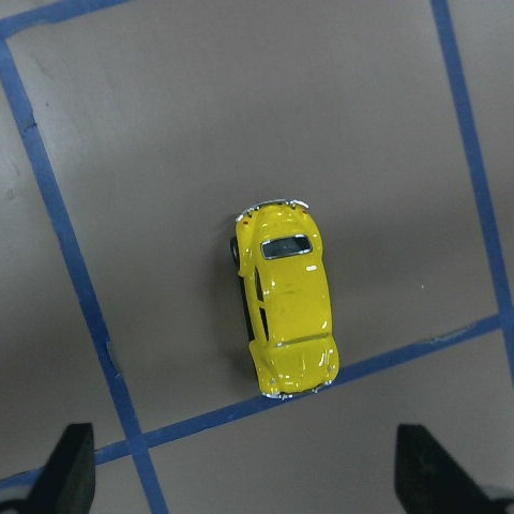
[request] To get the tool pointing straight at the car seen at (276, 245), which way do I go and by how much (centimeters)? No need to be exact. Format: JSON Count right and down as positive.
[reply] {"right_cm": 3, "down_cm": -5}
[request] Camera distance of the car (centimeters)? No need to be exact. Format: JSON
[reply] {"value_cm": 26}
